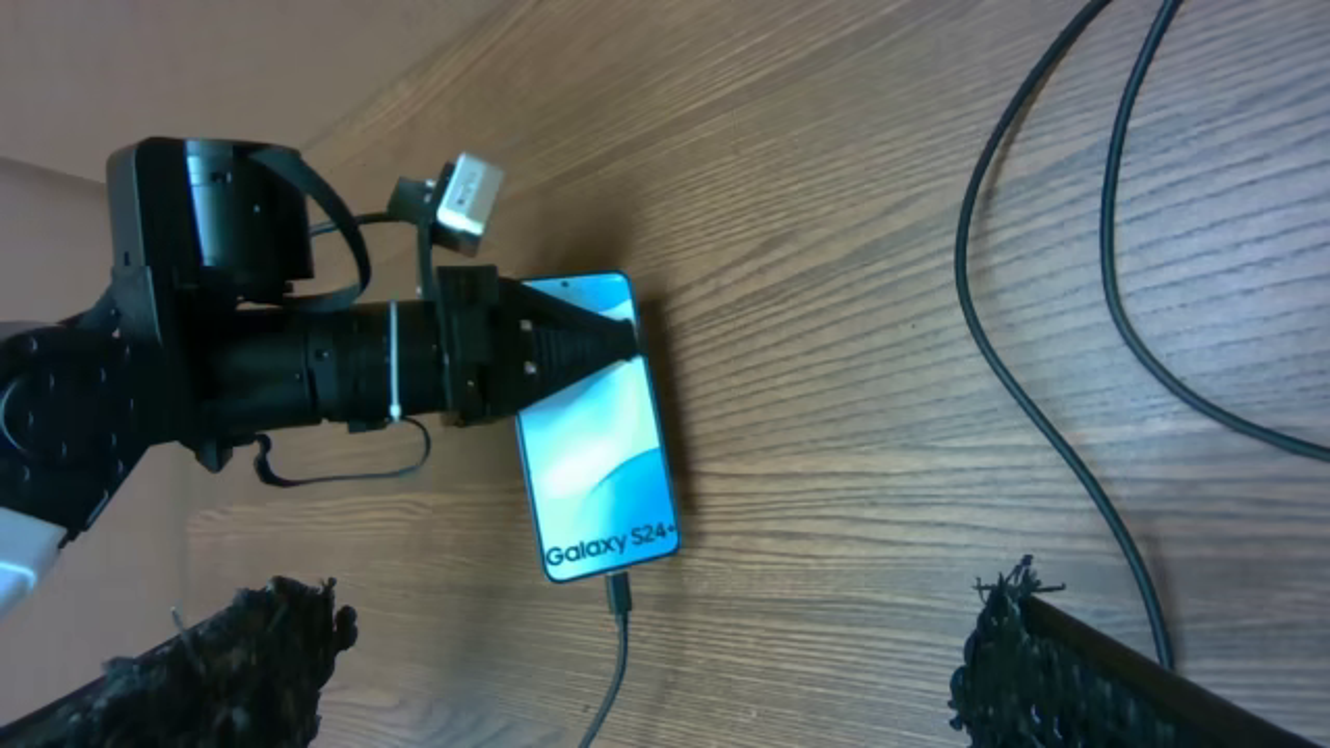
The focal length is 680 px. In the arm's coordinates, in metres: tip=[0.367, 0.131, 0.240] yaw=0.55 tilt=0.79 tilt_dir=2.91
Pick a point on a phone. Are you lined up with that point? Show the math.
Phone: at (589, 433)
Where the gripper would land if lowered straight down: (990, 495)
Gap right in the image ≈ -0.183 m
Gap up in the image ≈ 0.027 m
Image right, in the arm's axes = (cos(yaw), sin(yaw)) = (cos(0.55), sin(0.55)) = (0.853, 0.523)
Image up, in the arm's axes = (-sin(yaw), cos(yaw)) = (-0.523, 0.853)
Move = gap right · image right + gap up · image up = -0.183 · (0.853, 0.523) + 0.027 · (-0.523, 0.853) = (-0.170, -0.073) m
New position = tip + move = (0.367, 0.131) + (-0.170, -0.073) = (0.197, 0.058) m
Distance to move = √((-0.170)² + (-0.073)²) = 0.185 m
Lined up (within 0.02 m)? 0.185 ≥ 0.02, so no
